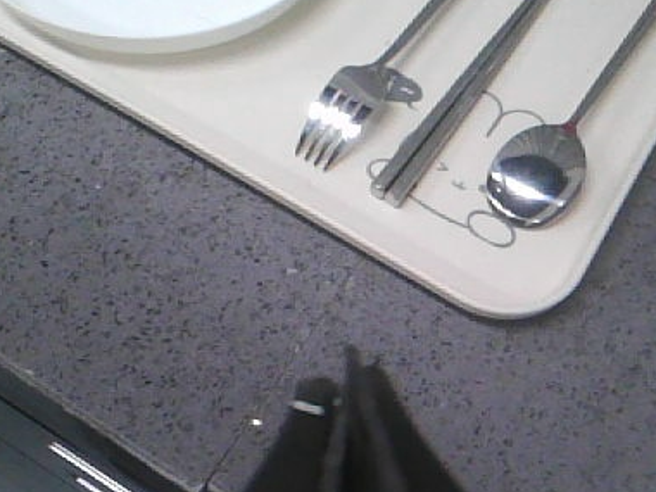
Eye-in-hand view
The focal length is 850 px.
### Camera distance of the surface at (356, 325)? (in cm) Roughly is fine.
32 centimeters

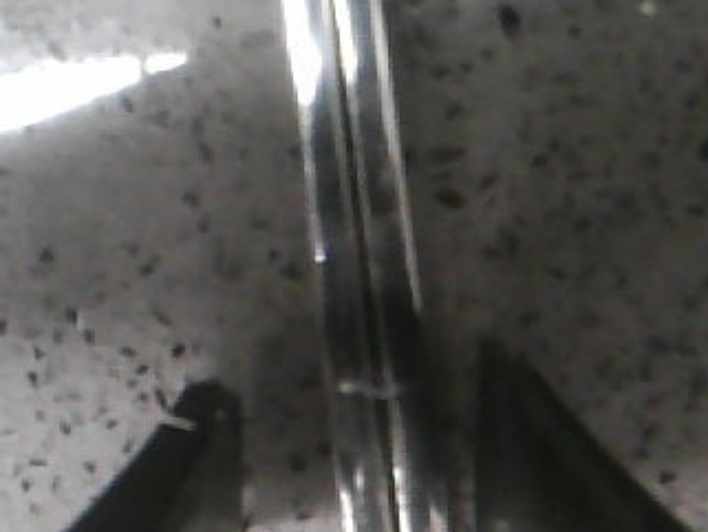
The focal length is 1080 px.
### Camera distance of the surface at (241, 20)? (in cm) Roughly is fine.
11 centimeters

